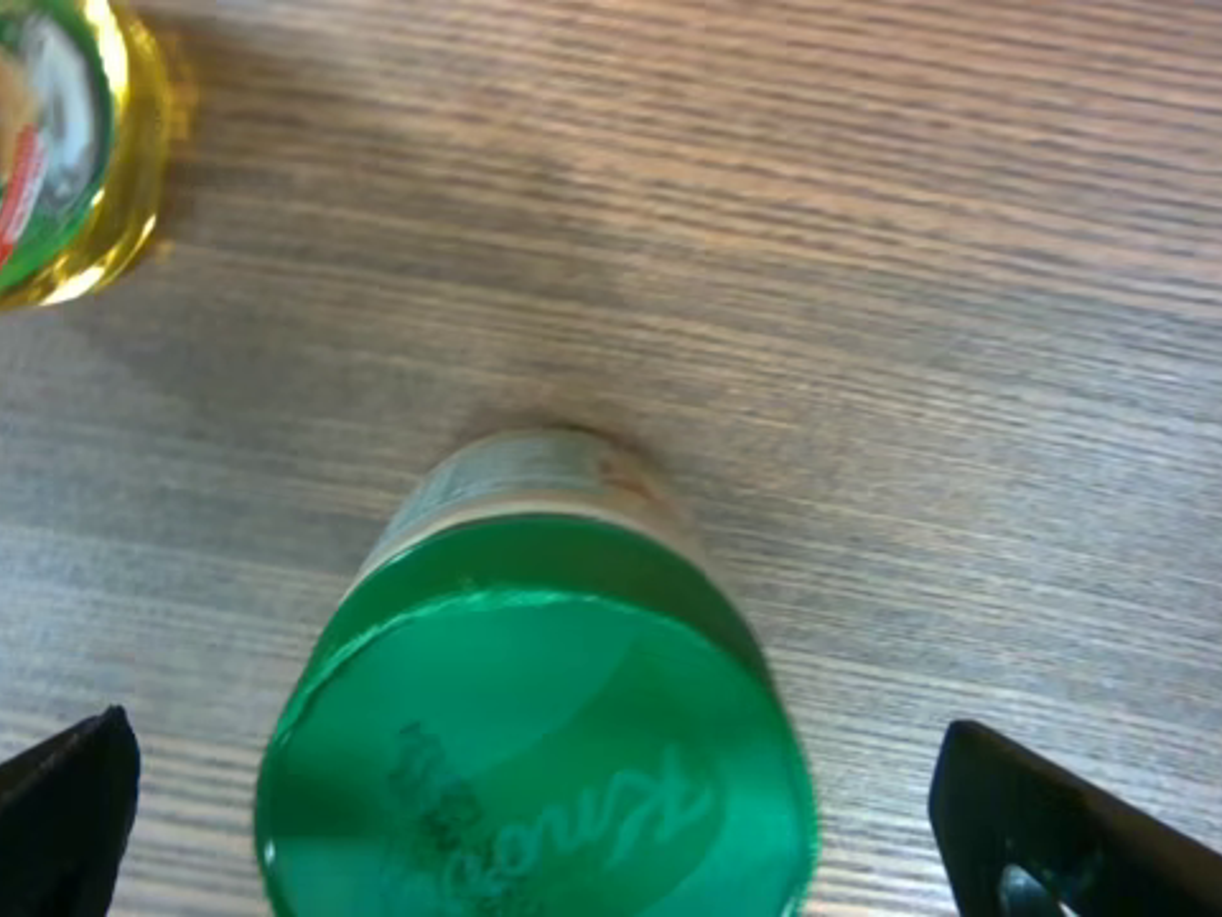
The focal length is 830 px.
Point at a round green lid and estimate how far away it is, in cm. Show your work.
Location: (533, 760)
Edges: (283, 715), (782, 715)
Size in the image = 782 - 283 = 499 px
Real size ≈ 5.4 cm
Depth = focal length * real size / size in the image = 830 * 5.4 / 499 = 9.0 cm
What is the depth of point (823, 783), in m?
0.19
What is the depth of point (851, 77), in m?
0.15
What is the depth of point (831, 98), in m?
0.15
